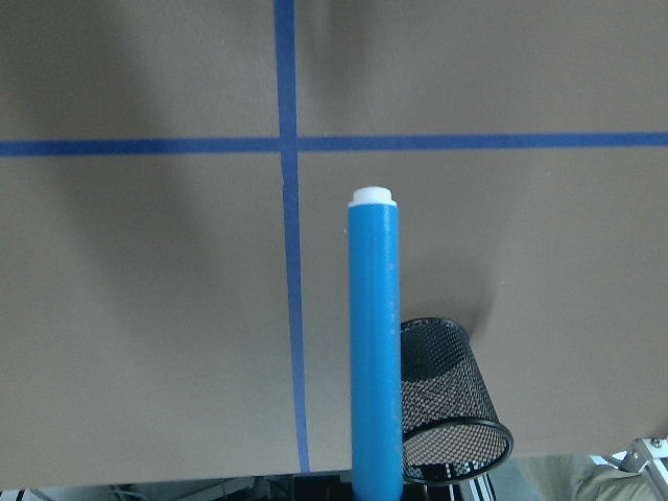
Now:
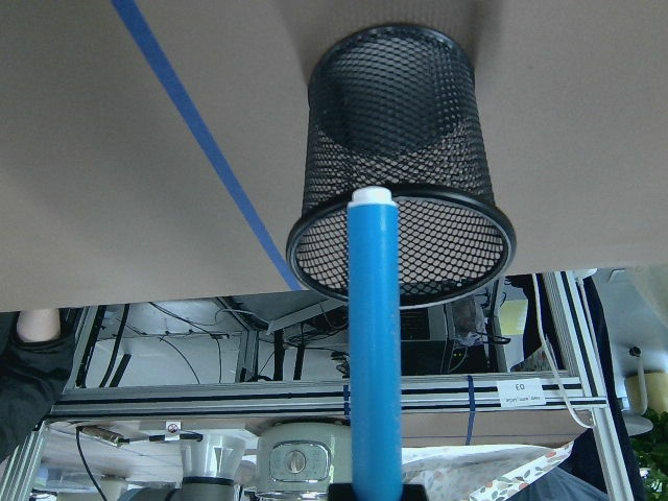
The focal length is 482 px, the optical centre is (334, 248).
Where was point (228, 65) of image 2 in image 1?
[336, 328]
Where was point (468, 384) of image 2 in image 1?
out of view
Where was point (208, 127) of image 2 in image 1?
[304, 358]
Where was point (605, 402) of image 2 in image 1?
out of view
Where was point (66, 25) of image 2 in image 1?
[253, 302]
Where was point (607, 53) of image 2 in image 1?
[536, 338]
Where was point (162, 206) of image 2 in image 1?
[239, 405]
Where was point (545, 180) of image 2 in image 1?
[497, 398]
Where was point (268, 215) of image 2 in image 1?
[313, 414]
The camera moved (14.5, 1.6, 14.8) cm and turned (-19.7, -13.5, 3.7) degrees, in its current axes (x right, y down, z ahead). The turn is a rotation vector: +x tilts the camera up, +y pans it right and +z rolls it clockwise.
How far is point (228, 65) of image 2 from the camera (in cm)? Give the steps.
In image 1: (336, 328)
Lens distortion: small
With the camera's turn undone = (336, 328) rotated by (19.7, 13.5, -3.7) degrees = (453, 156)
Disparity in x = 453 - 228 = 225 px
Pixels from centre = 453 - 334 = 119 px
Depth = (focal length * move right - pixels from centre * move ahead) / disparity = (482 * 14.5 - 119 * 14.8) / 225 = (6989 - 1761.2) / 225 = 5227.8 / 225 = 23.2 cm
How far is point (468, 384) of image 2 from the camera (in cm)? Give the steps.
In image 1: out of view, so can't triangulate
Depth by eye: about 92.6 cm
